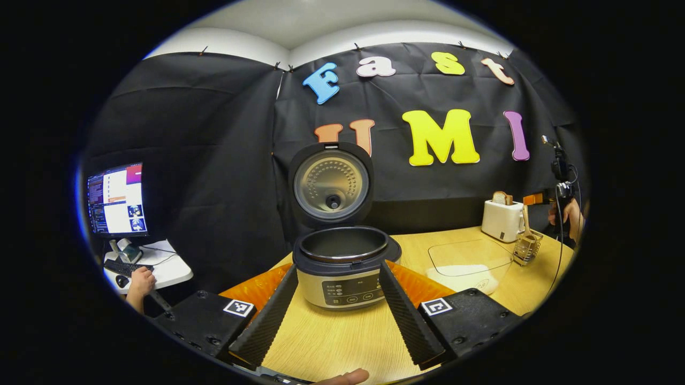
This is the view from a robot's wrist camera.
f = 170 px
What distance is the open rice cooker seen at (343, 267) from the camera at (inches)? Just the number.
9.6
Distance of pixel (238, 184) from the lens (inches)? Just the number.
30.3
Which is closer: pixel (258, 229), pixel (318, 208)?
pixel (318, 208)
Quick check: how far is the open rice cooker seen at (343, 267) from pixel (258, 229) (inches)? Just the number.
29.2
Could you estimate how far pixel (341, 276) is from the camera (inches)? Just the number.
9.0
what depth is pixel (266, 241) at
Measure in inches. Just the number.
33.3
